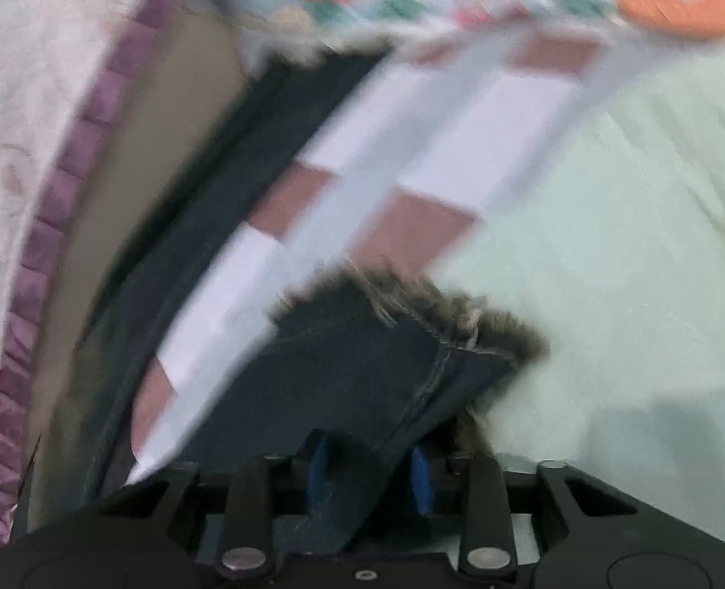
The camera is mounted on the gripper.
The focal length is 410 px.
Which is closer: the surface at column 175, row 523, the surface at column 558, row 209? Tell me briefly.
That would be the surface at column 175, row 523.

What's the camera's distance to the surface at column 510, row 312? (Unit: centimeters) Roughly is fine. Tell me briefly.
Estimated at 17 centimeters.

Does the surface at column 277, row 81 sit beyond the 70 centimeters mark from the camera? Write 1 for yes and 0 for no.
0

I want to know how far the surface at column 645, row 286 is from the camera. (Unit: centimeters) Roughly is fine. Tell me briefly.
It's about 14 centimeters away.

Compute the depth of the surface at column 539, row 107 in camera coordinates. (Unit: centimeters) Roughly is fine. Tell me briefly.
Roughly 23 centimeters from the viewpoint.

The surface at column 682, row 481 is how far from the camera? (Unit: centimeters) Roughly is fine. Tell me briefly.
It's 10 centimeters away.

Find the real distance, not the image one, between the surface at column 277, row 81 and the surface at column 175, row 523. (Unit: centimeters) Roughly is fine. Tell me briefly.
roughly 49 centimeters

